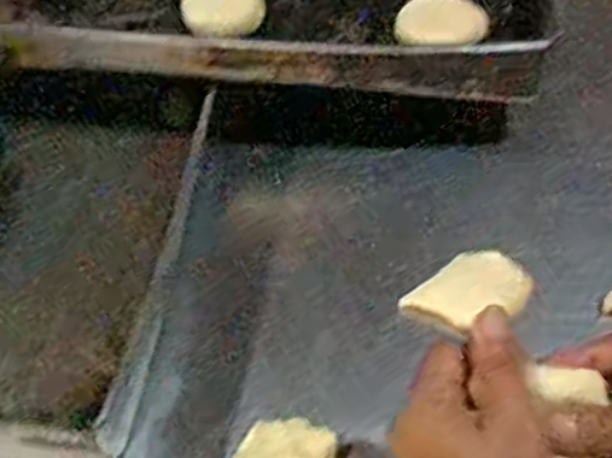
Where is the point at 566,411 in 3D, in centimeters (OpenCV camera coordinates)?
(12.0, 8.4, 38.0)

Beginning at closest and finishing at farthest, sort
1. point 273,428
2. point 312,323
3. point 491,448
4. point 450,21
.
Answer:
point 491,448
point 273,428
point 312,323
point 450,21

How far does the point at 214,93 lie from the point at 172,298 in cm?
17.1

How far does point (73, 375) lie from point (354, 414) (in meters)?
0.198

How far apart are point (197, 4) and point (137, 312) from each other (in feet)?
0.806

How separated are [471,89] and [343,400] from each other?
9.90 inches

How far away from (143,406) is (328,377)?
0.130 m

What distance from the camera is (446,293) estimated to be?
0.587 m

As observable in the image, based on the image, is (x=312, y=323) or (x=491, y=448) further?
(x=312, y=323)

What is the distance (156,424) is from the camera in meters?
0.560

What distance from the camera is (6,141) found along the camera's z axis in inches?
27.19

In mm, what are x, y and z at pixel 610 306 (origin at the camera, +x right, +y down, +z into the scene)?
(219, 56, 595)

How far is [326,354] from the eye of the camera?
59.3cm

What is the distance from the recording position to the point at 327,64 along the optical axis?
0.633 meters

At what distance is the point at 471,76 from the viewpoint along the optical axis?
62.3 cm

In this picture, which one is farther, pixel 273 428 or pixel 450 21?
pixel 450 21

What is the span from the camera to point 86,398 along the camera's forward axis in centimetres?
56.4

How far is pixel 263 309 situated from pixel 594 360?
26.5 cm

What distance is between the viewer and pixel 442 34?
0.666m

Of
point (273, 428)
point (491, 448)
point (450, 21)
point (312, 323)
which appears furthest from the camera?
point (450, 21)

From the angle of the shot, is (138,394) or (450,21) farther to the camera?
(450,21)

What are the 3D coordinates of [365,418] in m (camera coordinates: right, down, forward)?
(0.041, 0.132, 0.577)

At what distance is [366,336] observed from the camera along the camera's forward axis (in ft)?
1.979
